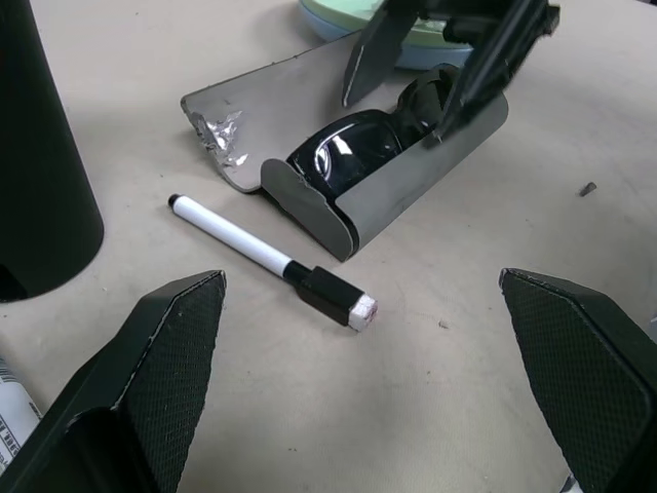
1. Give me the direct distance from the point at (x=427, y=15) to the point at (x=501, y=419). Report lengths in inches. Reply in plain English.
Best guess: 8.6 in.
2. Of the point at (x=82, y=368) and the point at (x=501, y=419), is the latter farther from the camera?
yes
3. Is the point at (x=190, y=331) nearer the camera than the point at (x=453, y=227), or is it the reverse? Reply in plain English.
The point at (x=190, y=331) is closer to the camera.
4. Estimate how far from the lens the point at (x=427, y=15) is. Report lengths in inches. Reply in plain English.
Looks like 9.2 in.
